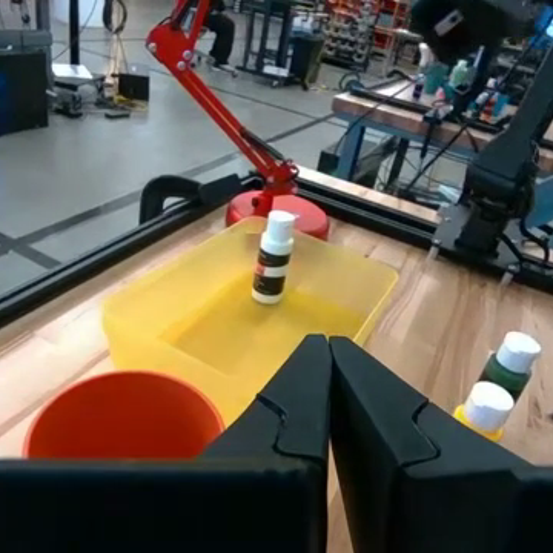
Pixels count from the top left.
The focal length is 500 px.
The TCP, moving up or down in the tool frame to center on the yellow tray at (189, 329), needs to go 156 mm down.
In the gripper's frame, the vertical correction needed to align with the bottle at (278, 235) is 73 mm down.
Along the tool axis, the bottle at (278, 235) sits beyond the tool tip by 391 mm.
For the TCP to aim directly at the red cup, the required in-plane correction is 90 mm left and 102 mm down.
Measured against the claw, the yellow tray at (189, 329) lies left.
